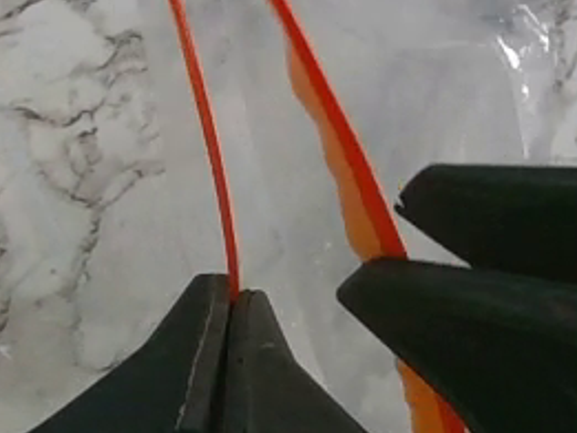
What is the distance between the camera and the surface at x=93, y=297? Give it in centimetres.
I'd say 31 cm.
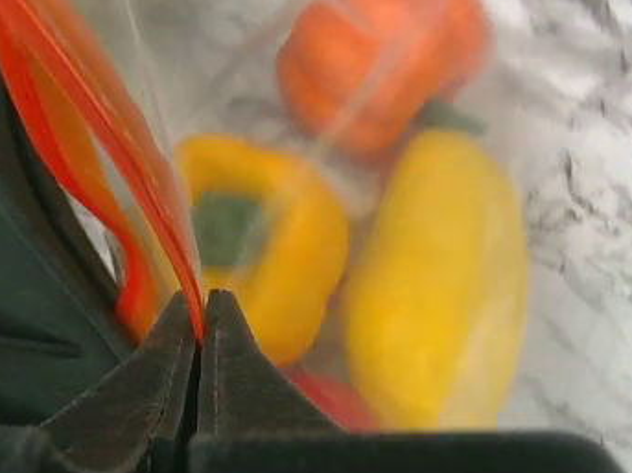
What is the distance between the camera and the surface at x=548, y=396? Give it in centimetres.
I'd say 34 cm.
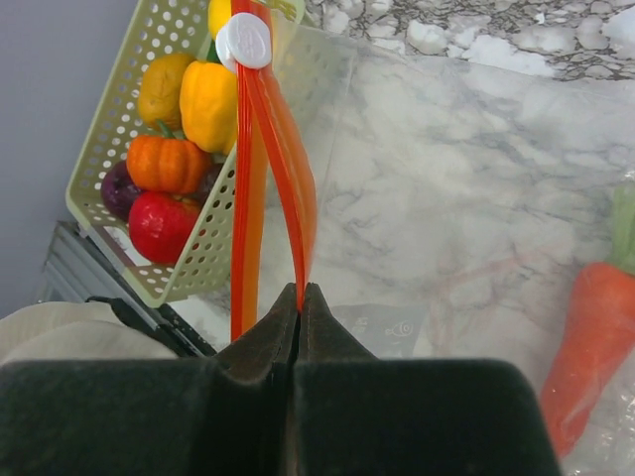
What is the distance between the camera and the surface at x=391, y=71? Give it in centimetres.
I'd say 33 cm.
